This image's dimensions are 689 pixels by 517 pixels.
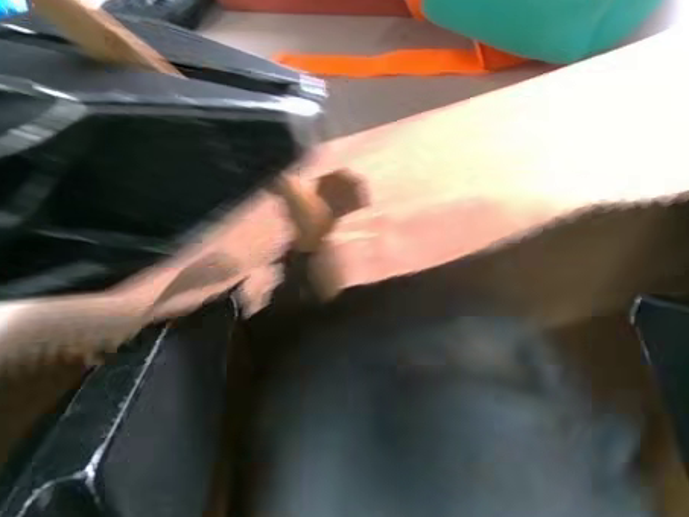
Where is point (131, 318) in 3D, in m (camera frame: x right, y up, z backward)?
(-0.025, -0.007, -0.072)

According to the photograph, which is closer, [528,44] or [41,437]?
[41,437]

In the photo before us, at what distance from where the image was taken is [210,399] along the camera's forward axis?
0.08 meters

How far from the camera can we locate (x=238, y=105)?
0.222 ft

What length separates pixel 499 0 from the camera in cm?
29.9

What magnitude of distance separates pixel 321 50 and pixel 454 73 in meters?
0.11

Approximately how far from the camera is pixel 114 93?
0.208 ft

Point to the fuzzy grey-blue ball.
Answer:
(443, 441)

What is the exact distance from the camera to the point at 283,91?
7.4 centimetres

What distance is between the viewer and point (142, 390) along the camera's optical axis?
0.07 m

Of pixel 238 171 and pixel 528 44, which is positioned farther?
pixel 528 44

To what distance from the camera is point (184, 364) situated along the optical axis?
0.07 m

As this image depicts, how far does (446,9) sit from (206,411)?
0.29 metres

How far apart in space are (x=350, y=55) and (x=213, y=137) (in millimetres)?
367

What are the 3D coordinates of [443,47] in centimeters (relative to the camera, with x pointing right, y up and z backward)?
(6.4, 13.5, -37.7)

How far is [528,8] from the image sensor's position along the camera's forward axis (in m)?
0.29

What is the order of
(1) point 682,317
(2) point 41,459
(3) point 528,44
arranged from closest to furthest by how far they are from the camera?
(2) point 41,459
(1) point 682,317
(3) point 528,44

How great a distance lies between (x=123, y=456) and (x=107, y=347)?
15 millimetres
